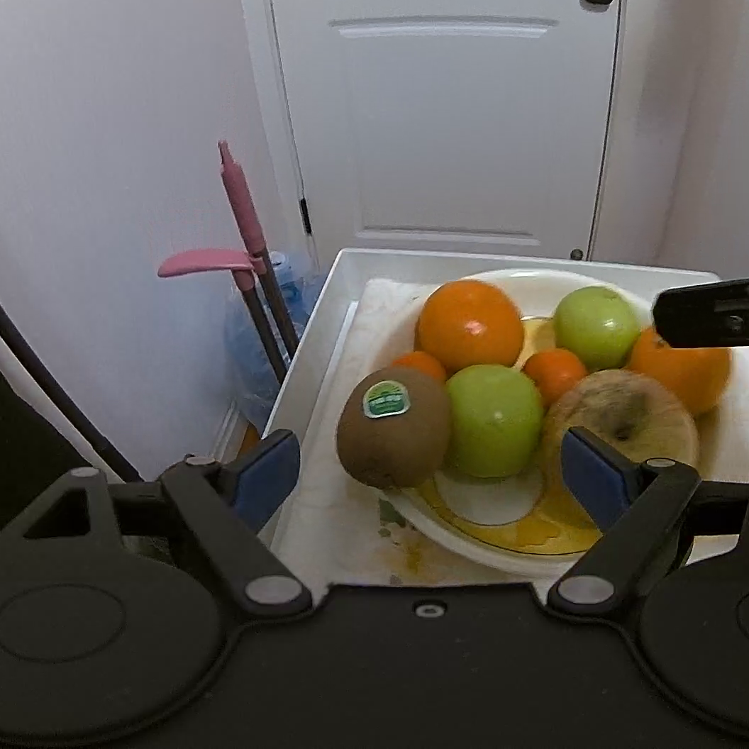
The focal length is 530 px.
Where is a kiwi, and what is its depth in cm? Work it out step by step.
Location: (392, 427)
Edges: (338, 422), (451, 422)
Size in pixels = 451 - 338 = 113 px
True size ≈ 4.8 cm
Distance = focal length * true size / size in pixels = 530 * 4.8 / 113 = 22.5 cm
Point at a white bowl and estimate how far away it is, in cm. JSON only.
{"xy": [508, 555], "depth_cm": 20.9}
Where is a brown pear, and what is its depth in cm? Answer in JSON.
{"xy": [620, 419], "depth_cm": 21.6}
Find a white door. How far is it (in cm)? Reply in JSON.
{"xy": [437, 39], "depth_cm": 103.8}
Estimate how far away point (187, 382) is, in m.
0.96
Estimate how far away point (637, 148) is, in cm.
114.5
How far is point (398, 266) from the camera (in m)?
0.36
